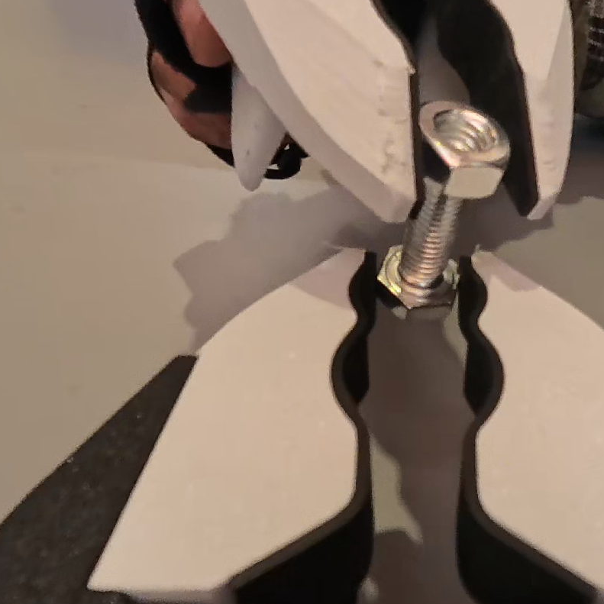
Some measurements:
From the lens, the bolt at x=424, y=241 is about 0.117 meters away.
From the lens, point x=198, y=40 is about 0.132 meters away.
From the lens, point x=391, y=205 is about 0.093 meters away.
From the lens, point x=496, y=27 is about 0.105 meters away.
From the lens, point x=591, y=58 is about 0.286 meters away.
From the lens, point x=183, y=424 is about 0.086 meters away.
